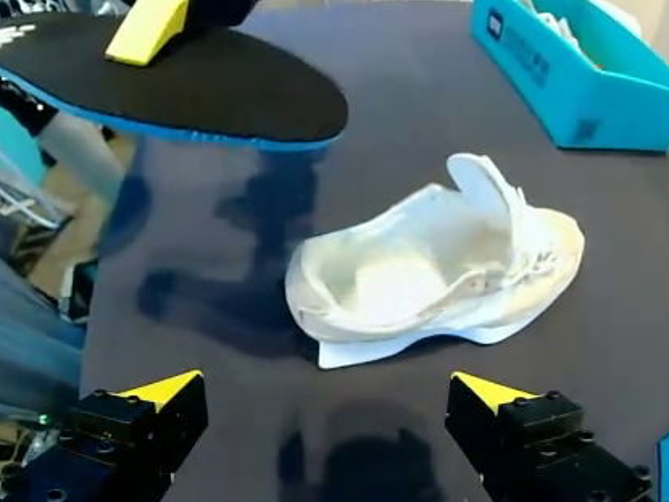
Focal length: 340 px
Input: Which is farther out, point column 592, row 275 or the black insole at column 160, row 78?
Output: point column 592, row 275
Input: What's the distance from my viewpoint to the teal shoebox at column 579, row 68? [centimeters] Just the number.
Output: 29.6
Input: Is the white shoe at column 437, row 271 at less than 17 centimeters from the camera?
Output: no
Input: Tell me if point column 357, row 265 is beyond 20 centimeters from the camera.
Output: yes
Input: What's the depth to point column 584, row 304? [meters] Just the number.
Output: 0.288
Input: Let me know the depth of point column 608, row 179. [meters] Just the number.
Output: 0.361
